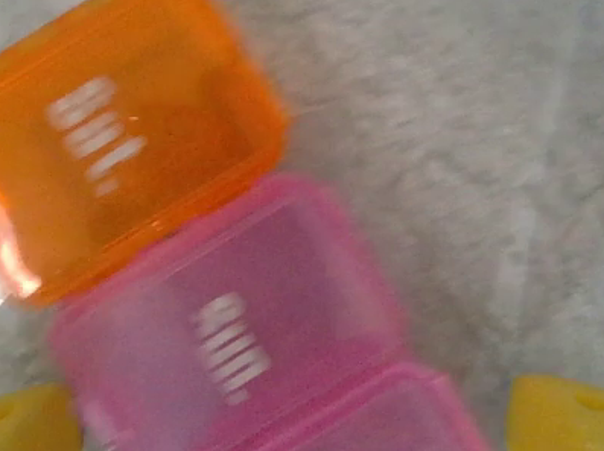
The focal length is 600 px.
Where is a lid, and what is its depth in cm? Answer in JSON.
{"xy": [127, 119], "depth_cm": 7.9}
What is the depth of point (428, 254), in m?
0.096
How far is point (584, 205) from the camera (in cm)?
9.7
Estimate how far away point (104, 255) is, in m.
0.079
